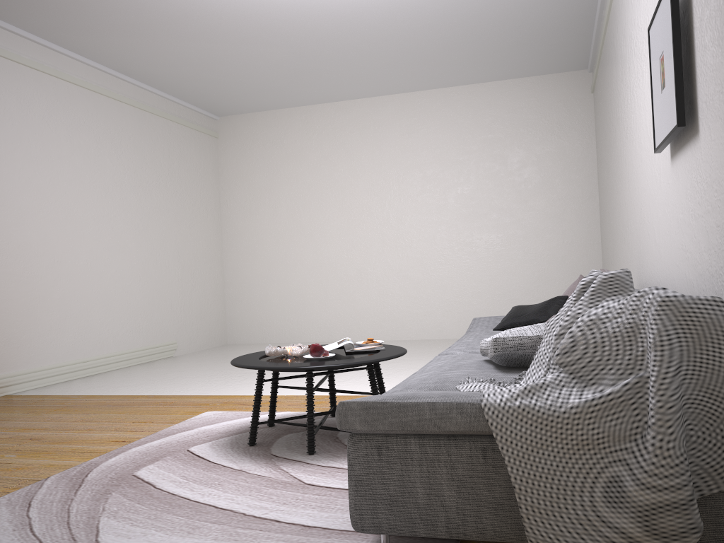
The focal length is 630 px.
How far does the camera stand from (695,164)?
2378 millimetres

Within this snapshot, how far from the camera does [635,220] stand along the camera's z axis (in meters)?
4.20

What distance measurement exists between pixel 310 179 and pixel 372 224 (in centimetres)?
108

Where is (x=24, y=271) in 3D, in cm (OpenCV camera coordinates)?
(-321, -1, 554)

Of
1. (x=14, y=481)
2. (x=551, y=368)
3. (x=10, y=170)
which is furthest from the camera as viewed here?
(x=10, y=170)

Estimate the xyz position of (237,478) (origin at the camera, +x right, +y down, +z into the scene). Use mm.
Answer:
(-642, 884, 2686)

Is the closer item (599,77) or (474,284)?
(599,77)

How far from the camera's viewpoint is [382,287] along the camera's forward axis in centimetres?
825

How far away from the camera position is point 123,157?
272 inches

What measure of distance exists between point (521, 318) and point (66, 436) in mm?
2808

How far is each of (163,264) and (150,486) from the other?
526 cm

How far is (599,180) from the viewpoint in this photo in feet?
24.0

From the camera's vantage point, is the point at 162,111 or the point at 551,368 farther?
the point at 162,111

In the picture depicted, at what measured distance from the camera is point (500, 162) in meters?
7.83

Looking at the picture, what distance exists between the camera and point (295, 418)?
331cm

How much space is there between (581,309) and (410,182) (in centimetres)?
643

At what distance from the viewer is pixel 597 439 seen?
158 centimetres

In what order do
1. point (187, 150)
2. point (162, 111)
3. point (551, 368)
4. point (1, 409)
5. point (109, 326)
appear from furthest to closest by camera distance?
point (187, 150) → point (162, 111) → point (109, 326) → point (1, 409) → point (551, 368)

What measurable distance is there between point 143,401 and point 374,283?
4.06m

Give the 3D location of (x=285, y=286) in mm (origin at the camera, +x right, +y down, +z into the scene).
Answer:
(-1399, 199, 8612)

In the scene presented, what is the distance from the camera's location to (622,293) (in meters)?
1.84

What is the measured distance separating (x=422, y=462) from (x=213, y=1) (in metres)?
4.72

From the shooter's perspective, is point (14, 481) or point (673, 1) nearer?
point (673, 1)
